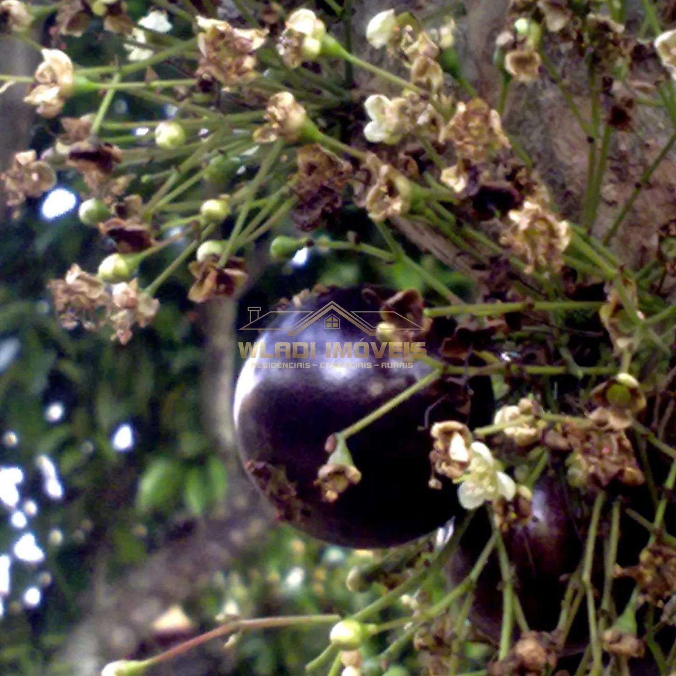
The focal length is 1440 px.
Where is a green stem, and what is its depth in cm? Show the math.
Position in the image: (249, 197)
Edge pixels: (219, 265), (279, 138)
Apparent span = √((279 − 219)² + (265 − 138)²) = 140 px
Physical span ≈ 1.4 cm
Distance from the camera = focal length × physical span / apparent span = 1440 × 1.4 / 140 = 14.4 cm
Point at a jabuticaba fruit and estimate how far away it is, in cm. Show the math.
Position in the image: (336, 405)
Edge pixels: (283, 312), (415, 537)
Apparent span = √((415 − 283)² + (537 − 312)²) = 261 px
Physical span ≈ 2.5 cm
Distance from the camera = focal length × physical span / apparent span = 1440 × 2.5 / 261 = 13.8 cm
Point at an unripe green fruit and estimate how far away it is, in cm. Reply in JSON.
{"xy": [348, 635], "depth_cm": 12.1}
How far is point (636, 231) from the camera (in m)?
0.140
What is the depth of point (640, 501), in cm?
13.1
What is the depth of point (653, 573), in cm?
12.1
